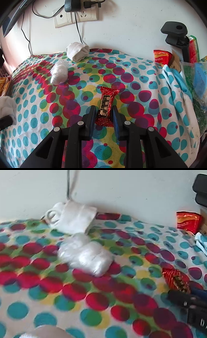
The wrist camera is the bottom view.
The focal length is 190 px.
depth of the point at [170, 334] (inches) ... 8
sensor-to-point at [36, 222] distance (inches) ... 13
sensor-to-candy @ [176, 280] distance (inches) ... 10
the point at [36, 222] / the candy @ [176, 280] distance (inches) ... 10
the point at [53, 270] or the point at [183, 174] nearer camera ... point at [53, 270]
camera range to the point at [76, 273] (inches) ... 10
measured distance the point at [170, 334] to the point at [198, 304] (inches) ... 2
